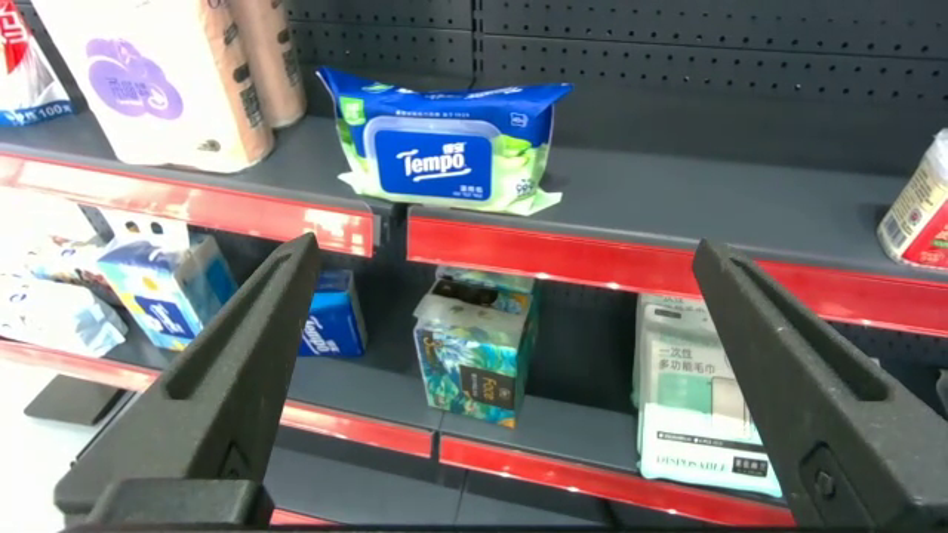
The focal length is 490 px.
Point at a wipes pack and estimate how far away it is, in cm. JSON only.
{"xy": [446, 148], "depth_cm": 38.2}
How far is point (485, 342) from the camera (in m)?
0.58
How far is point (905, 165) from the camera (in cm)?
46.6
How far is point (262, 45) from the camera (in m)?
0.48
